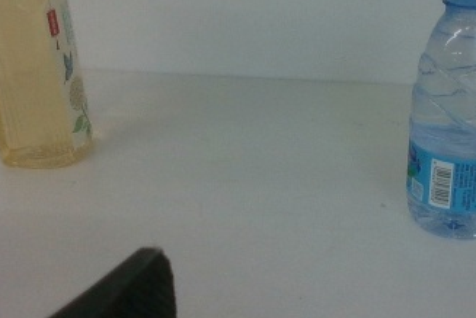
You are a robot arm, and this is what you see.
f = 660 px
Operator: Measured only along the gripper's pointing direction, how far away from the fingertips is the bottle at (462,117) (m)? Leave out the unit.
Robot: 0.261
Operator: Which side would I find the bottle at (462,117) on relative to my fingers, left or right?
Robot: right
